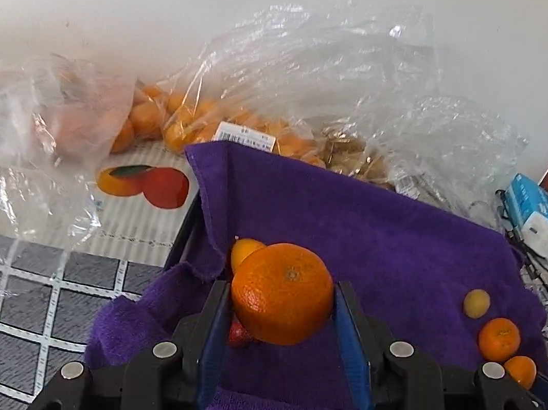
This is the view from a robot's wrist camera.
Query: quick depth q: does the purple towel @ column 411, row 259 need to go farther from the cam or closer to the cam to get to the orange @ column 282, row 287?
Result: Closer
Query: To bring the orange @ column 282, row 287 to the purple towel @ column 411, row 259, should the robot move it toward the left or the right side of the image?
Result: Right
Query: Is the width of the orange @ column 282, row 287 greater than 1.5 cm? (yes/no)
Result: Yes
